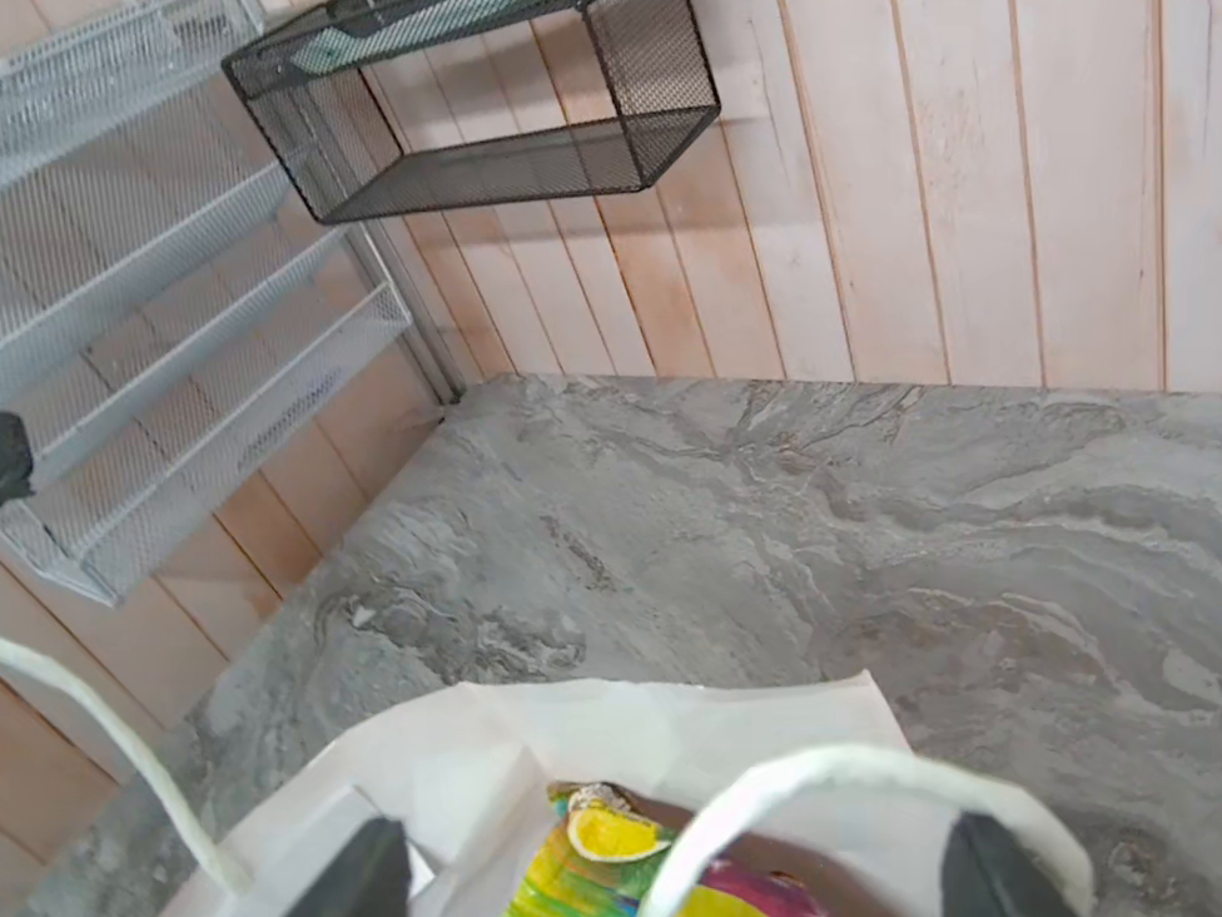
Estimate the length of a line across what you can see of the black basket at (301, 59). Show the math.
Actual span: about 33.9 cm
Edge pixels: (281, 161), (695, 23)
Span in the image = sqrt((695 - 281)^2 + (161 - 23)^2) = 436 px
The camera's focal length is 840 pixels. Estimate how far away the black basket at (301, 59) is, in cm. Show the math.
Distance = focal length * actual span / span in the image = 840 * 33.9 / 436 = 65.3 cm
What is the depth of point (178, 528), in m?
0.625
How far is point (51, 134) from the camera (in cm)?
57.2
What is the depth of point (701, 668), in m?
0.538
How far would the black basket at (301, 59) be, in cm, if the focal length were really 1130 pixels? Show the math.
Distance = focal length * actual span / span in the image = 1130 * 33.9 / 436 = 87.9 cm
